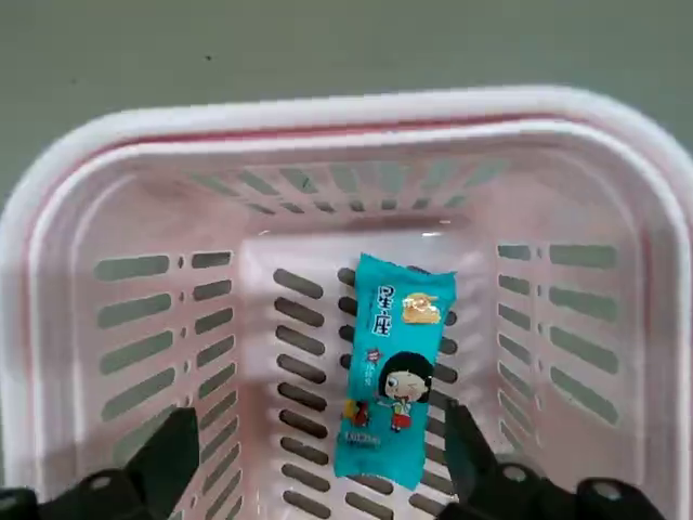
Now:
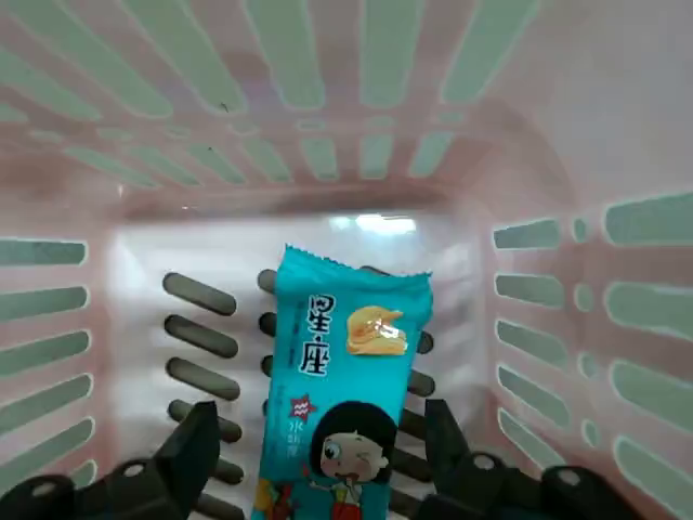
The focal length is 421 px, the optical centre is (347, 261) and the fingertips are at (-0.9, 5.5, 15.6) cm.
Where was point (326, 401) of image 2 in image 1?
[389, 352]
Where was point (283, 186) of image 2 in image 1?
[357, 214]
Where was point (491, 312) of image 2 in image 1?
[494, 298]
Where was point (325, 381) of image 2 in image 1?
[388, 339]
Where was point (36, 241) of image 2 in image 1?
[207, 252]
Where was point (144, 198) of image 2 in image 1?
[264, 221]
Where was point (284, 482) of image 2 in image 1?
[362, 401]
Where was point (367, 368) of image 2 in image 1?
[415, 332]
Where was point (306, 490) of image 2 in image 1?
[376, 406]
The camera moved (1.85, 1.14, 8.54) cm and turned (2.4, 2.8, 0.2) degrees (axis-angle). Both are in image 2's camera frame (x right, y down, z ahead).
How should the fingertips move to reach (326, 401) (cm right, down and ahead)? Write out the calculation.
In image 1: (389, 352)
Lens distortion: small
With the camera's turn undone = (389, 352) rotated by (-2.4, -2.8, -0.2) degrees = (369, 370)
Disparity in x = 369 - 326 = 43 px
Pixels from centre = 369 - 347 = 22 px
Depth = (focal length · move right - pixels from centre · move ahead) / disparity = (421 · 1.85 - 22 · 8.54) / 43 = (778.85 - 187.88) / 43 = 590.97 / 43 = 13.7 cm
Right of the camera = (x - centre x) · depth / focal length = (326 - 347) · 13.7 / 421 = -0.7 cm
Down from the camera = (y - centre y) · depth / focal length = (401 - 261) · 13.7 / 421 = 4.6 cm
From the fingertips = (right, down, depth) - fingertips = (-0.7, 4.6, 13.7) - (-0.9, 5.5, 15.6) = (0.2, -0.9, -1.9) cm
If I closed now, would that point be between the fingertips? maybe
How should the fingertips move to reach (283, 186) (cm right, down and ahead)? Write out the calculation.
In image 1: (357, 214)
Lens distortion: small
With the camera's turn undone = (357, 214) rotated by (-2.4, -2.8, -0.2) degrees = (336, 232)
Disparity in x = 336 - 283 = 53 px
Pixels from centre = 336 - 347 = -11 px
Depth = (focal length · move right - pixels from centre · move ahead) / disparity = (421 · 1.85 - (-11) · 8.54) / 53 = (778.85 - (-93.94)) / 53 = 872.79 / 53 = 16.5 cm
Right of the camera = (x - centre x) · depth / focal length = (283 - 347) · 16.5 / 421 = -2.5 cm
Down from the camera = (y - centre y) · depth / focal length = (186 - 261) · 16.5 / 421 = -2.9 cm
From the fingertips = (right, down, depth) - fingertips = (-2.5, -2.9, 16.5) - (-0.9, 5.5, 15.6) = (-1.6, -8.4, 0.9) cm
If I closed now, would that point be between the fingertips? no
